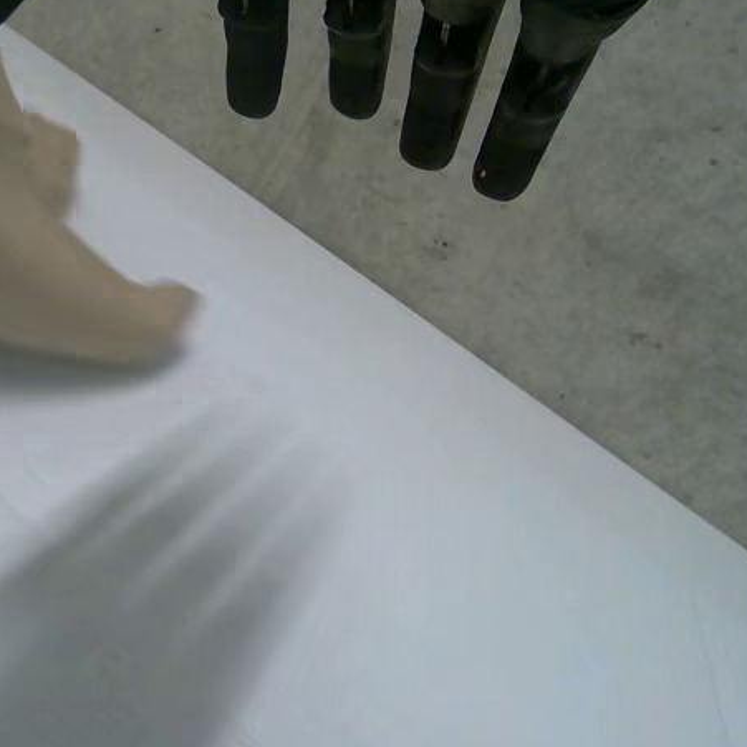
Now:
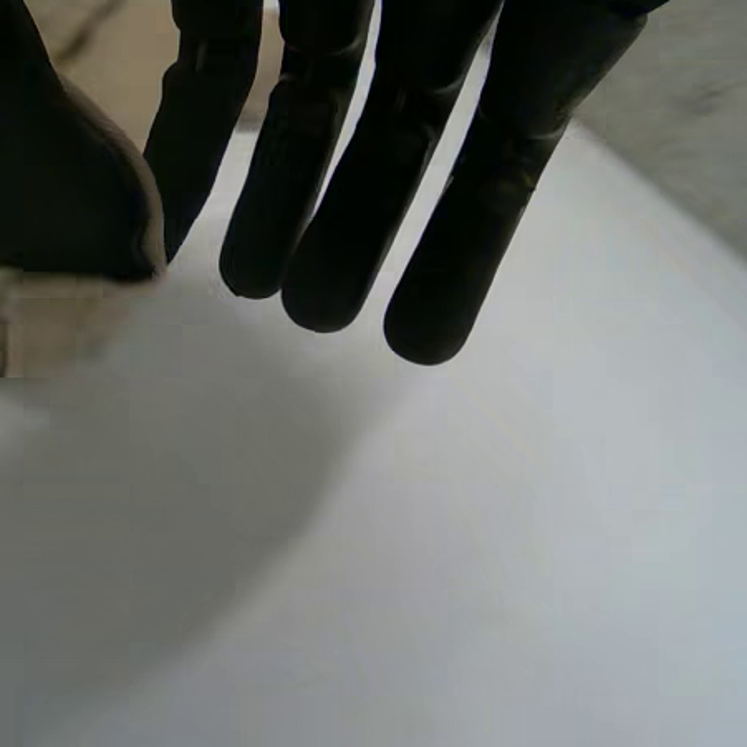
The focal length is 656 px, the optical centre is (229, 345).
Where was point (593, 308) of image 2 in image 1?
[368, 441]
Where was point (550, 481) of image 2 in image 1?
[327, 604]
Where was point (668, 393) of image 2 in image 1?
[432, 503]
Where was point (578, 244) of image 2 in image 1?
[359, 382]
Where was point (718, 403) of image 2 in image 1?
[474, 502]
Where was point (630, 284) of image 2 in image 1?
[403, 409]
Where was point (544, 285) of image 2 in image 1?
[326, 429]
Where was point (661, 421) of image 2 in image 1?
[424, 530]
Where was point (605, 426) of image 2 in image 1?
[375, 545]
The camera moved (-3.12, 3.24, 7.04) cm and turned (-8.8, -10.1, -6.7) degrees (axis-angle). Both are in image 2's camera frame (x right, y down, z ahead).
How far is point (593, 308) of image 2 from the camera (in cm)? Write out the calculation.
In image 1: (368, 441)
Lens distortion: small
With the camera's turn undone = (368, 441) rotated by (8.8, 10.1, 6.7) degrees = (485, 365)
Disparity in x = 485 − 593 = -108 px
Pixels from centre = 485 − 229 = 256 px
Depth = (focal length × move right − pixels from centre × move ahead) ÷ disparity = (656 × (-3.12) − 256 × 7.04) ÷ (-108) = (-2046.72 − 1802.24) ÷ (-108) = -3848.96 ÷ (-108) = 35.6 cm
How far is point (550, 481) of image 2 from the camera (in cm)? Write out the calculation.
In image 1: (327, 604)
Lens distortion: small
With the camera's turn undone = (327, 604) rotated by (8.8, 10.1, 6.7) degrees = (416, 517)
Disparity in x = 416 − 550 = -134 px
Pixels from centre = 416 − 229 = 187 px
Depth = (focal length × move right − pixels from centre × move ahead) ÷ disparity = (656 × (-3.12) − 187 × 7.04) ÷ (-134) = (-2046.72 − 1316.48) ÷ (-134) = -3363.2 ÷ (-134) = 25.1 cm
